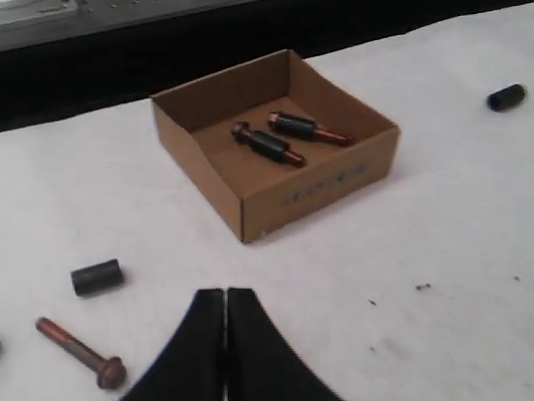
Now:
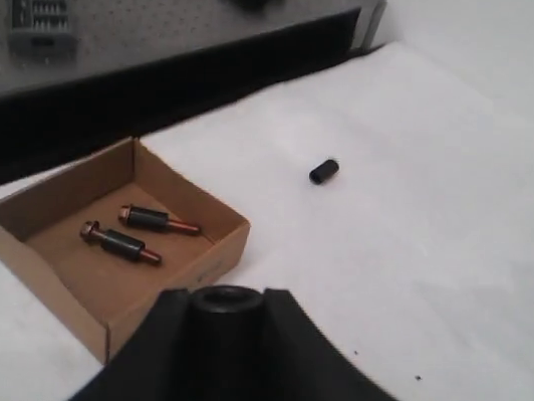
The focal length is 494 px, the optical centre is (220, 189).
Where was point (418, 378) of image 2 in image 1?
out of view
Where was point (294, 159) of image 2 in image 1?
[470, 83]
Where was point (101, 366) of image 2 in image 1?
[237, 240]
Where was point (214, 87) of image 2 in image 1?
[387, 13]
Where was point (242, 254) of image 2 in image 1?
[391, 168]
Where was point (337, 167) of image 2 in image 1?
[524, 94]
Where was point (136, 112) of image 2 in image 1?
[300, 35]
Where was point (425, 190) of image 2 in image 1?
out of view
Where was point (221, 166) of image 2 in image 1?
[382, 86]
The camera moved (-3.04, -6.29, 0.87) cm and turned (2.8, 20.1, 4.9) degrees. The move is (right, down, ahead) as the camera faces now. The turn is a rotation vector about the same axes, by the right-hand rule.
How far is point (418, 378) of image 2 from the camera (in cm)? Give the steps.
In image 1: out of view, so can't triangulate
Estimated depth ≈ 38.8 cm
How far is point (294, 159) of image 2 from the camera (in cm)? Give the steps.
In image 1: (470, 83)
Lens distortion: small
Corrected for the turn = (470, 83) rotated by (-2.8, -20.1, -4.9) degrees = (270, 106)
Shift in y = 106 − 159 = -53 px
Pixels from centre = 106 − 189 = -83 px
Depth = (focal length × move down − pixels from centre × move ahead) / shift = (494 × (-6.29) − (-83) × 0.87) / (-53) = (-3107.26 − (-72.21)) / (-53) = -3035.05 / (-53) = 57.3 cm
